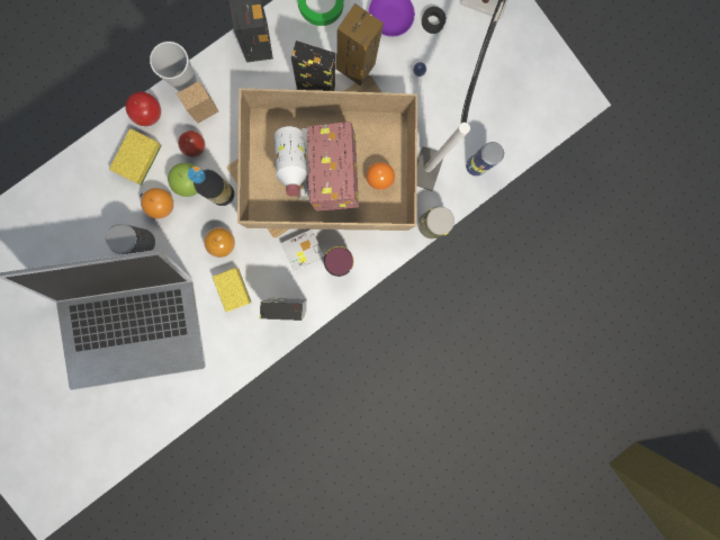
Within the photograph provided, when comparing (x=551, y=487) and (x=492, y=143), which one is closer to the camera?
(x=492, y=143)

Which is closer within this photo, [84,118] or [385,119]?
[385,119]

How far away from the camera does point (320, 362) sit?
1789 millimetres

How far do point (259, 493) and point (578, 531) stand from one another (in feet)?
4.06

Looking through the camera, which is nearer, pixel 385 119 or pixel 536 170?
pixel 385 119

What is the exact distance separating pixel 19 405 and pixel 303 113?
0.98m

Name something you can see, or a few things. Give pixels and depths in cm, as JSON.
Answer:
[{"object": "can", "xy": [129, 239], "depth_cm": 103.8}, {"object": "box", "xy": [197, 101], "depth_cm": 107.6}]

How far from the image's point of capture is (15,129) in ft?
5.68

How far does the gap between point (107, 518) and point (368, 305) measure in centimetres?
122.8

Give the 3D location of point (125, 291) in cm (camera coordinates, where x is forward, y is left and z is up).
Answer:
(114.4, 56.3, -5.3)

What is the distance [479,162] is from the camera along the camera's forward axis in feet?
3.63

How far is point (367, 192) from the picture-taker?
119.0 cm

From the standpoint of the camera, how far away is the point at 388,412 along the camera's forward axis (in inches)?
70.99

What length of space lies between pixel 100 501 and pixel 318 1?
1.82 meters

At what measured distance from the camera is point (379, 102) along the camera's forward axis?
1.13 metres

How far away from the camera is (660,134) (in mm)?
1877

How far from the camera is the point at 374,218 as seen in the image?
1190mm

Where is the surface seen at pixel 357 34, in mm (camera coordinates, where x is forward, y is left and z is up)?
(994, 6, 492)
